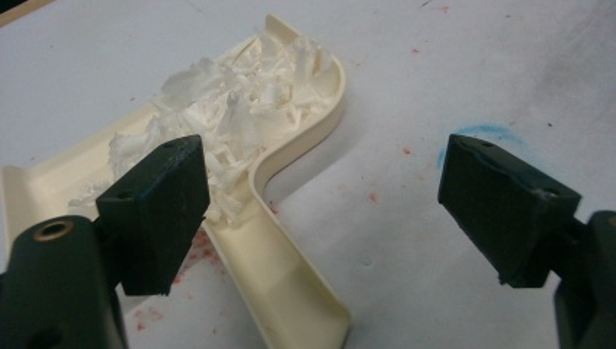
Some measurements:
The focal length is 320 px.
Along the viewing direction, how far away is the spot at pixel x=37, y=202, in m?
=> around 0.170 m
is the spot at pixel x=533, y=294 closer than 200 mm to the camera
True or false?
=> true
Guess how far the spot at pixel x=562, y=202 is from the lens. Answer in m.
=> around 0.065 m
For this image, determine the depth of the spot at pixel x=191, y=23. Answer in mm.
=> around 239 mm
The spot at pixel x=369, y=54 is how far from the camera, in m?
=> around 0.187 m
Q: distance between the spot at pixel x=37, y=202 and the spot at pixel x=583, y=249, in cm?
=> around 22.8 cm
